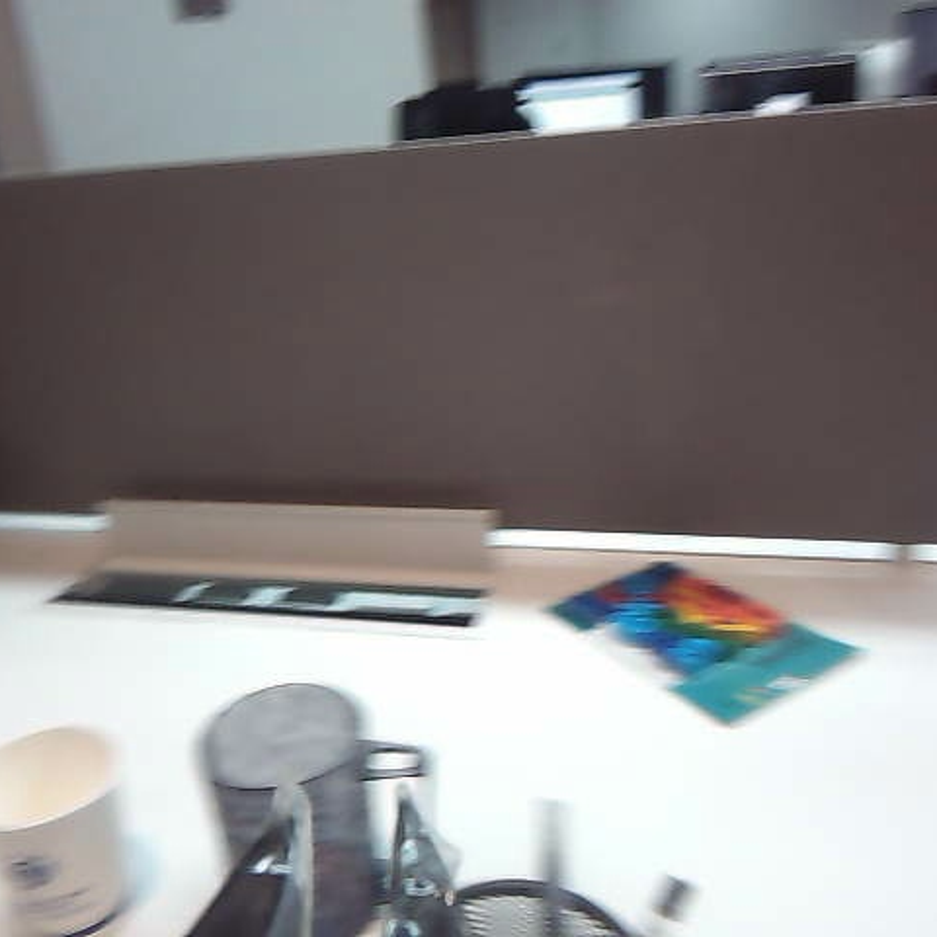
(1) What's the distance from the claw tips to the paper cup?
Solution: 16.1 inches
